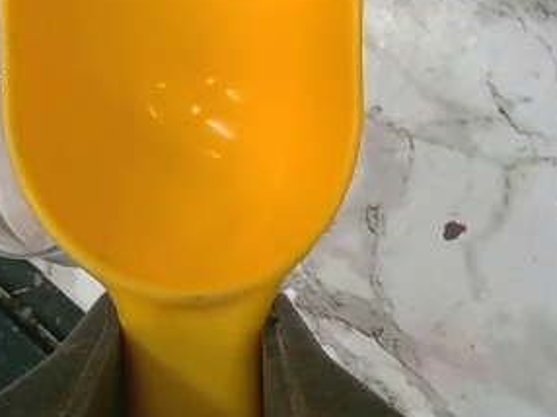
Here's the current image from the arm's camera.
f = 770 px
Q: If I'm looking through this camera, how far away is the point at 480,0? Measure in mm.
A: about 319 mm
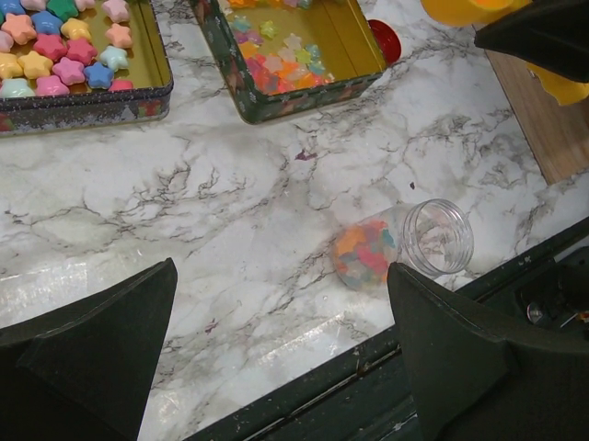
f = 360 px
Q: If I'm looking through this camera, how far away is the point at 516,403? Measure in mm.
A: about 64 mm
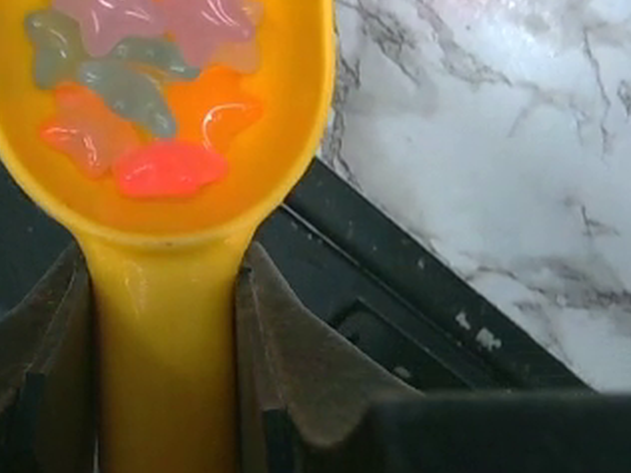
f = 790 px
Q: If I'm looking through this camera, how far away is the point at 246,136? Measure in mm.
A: about 134 mm
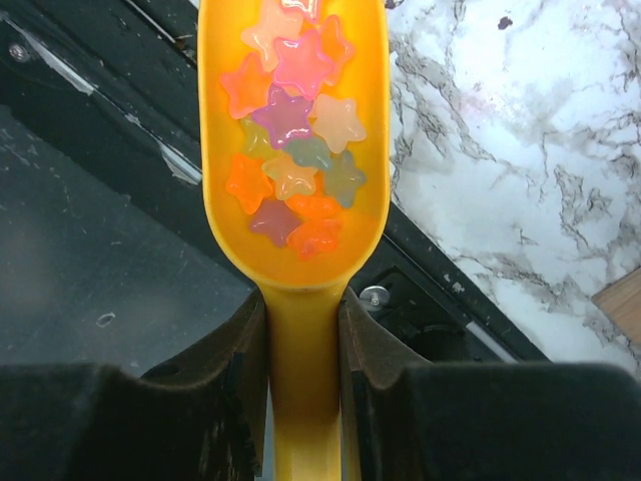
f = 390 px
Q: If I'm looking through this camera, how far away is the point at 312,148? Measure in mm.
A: about 135 mm
